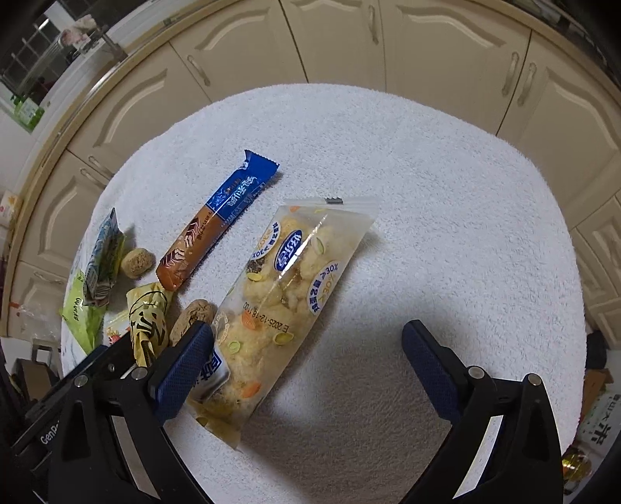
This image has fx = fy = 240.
<question>Tell me by how much point (198,113) is farther from the camera than point (486,403). Use centimeters. Digits only.</question>
<answer>16.4</answer>
<question>Tell me by how much point (268,50) is farther from the camera than point (264,137). Use centimeters. Digits only.</question>
<answer>46.1</answer>
<question>How far apart are point (268,50) and point (387,360) in real space, point to point (centimeters)? Digits only.</question>
<answer>97.0</answer>
<question>Please determine how far apart point (264,137) and point (477,261) are. Use centimeters. Digits only.</question>
<answer>17.0</answer>
